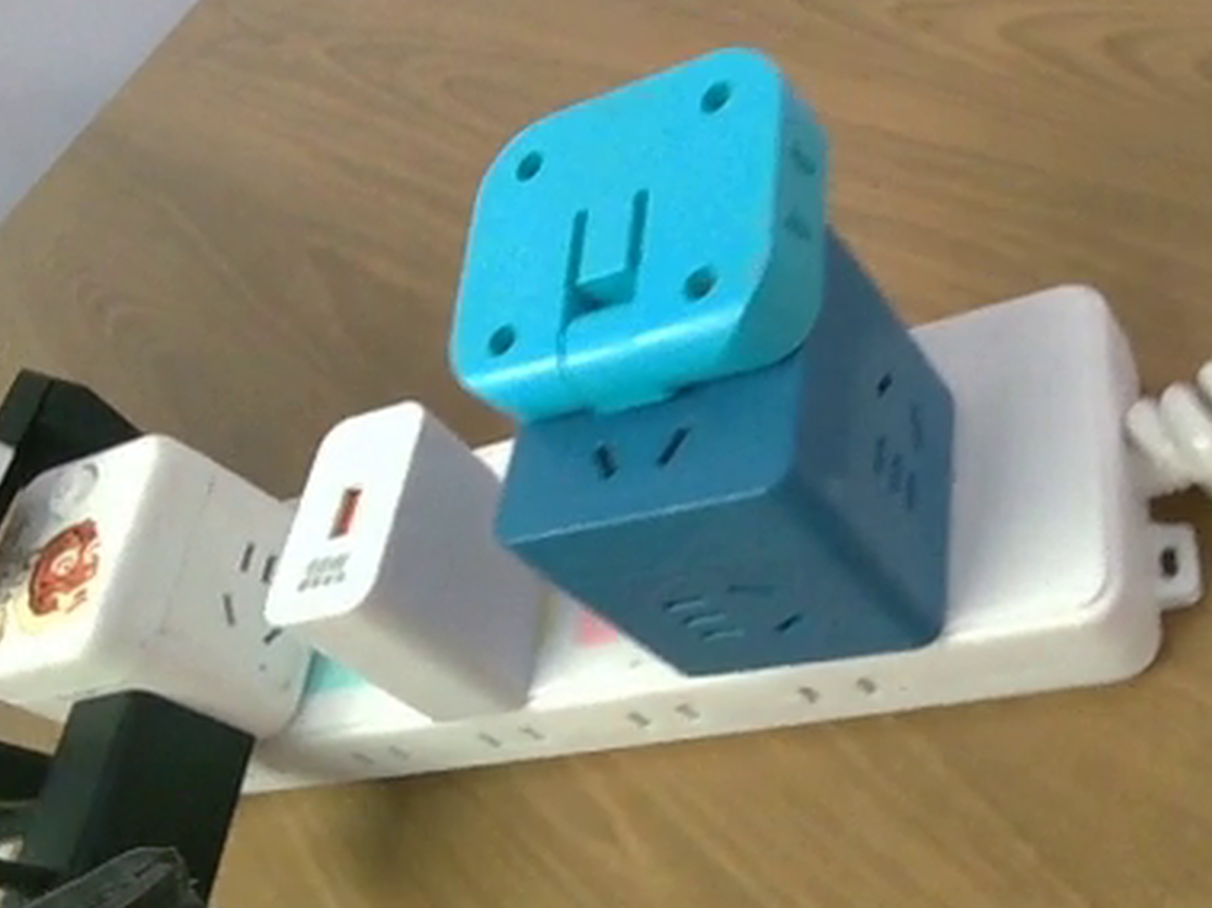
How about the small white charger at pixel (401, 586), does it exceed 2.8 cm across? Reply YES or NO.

YES

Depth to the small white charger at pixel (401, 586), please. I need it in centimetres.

About 24.1 cm.

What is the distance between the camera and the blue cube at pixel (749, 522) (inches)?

It's about 7.5 in away.

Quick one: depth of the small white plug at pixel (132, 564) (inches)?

10.7 in.

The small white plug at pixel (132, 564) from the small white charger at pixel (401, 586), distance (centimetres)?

Around 7.4 cm, point to point.

